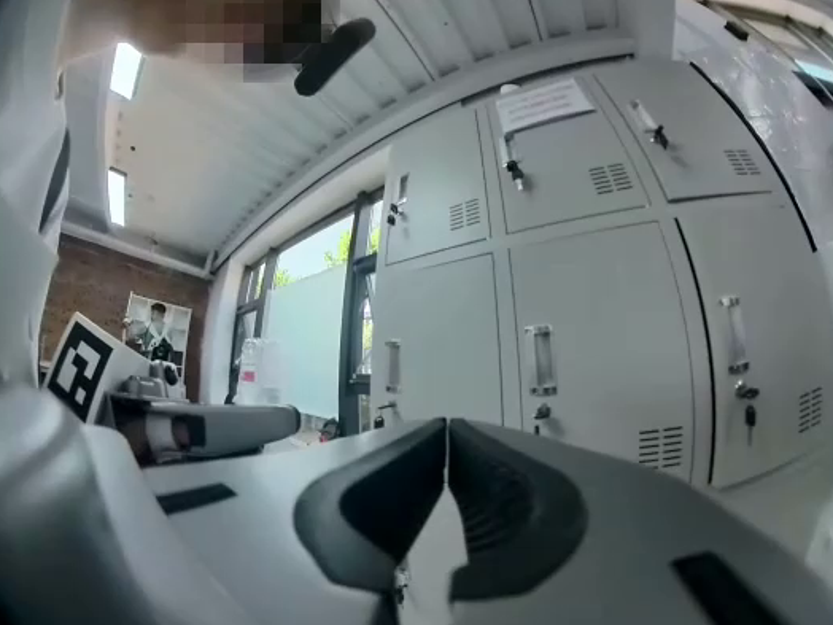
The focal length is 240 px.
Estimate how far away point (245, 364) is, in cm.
107.5
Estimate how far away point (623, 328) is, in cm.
30.6
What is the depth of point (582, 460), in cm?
6.6
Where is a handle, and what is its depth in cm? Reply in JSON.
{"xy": [538, 334], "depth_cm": 36.2}
